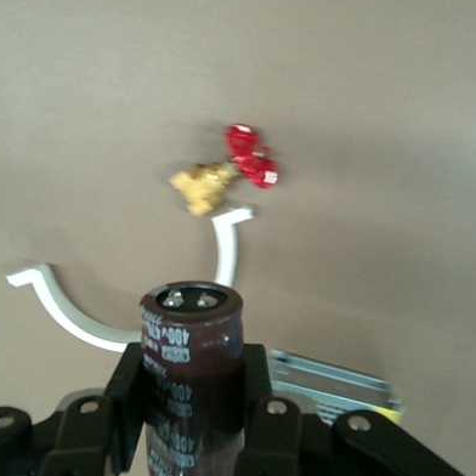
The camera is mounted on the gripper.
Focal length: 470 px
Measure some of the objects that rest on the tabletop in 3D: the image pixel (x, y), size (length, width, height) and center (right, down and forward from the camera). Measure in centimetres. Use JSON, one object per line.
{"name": "brass valve with red handle", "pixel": [203, 187], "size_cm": [7.3, 4.8, 4.6], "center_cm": [-1.2, -4.9, 34.4]}

